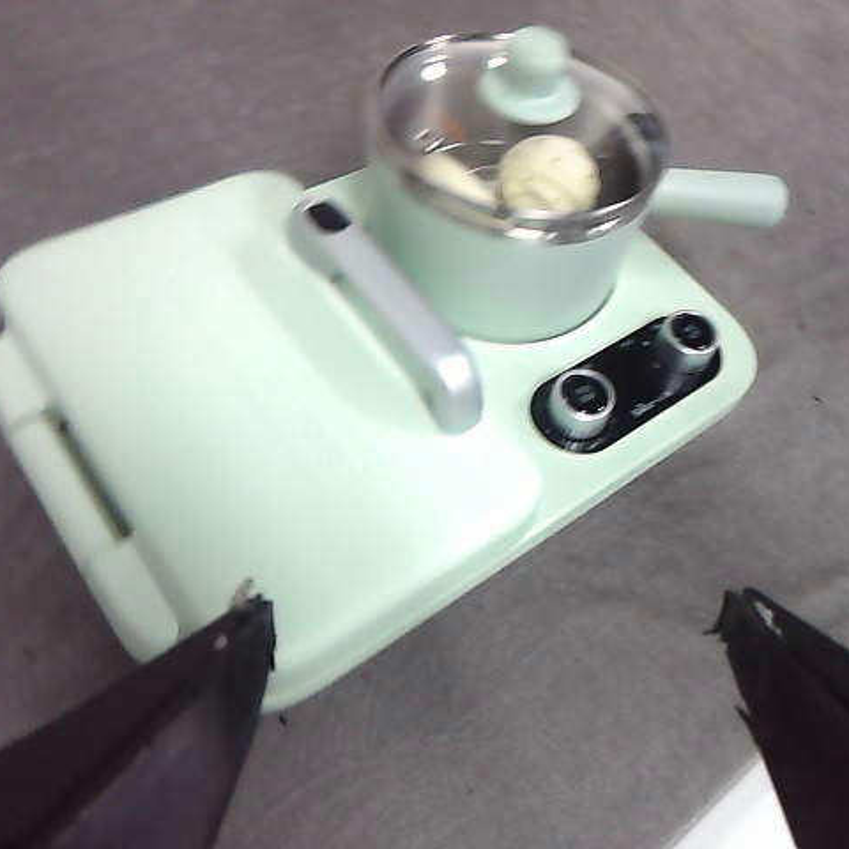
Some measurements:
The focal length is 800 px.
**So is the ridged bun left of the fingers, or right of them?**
Right

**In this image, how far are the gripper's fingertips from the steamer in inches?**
11.6 inches

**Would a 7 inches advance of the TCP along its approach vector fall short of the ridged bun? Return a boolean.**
True

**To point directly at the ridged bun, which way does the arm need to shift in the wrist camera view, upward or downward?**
Up

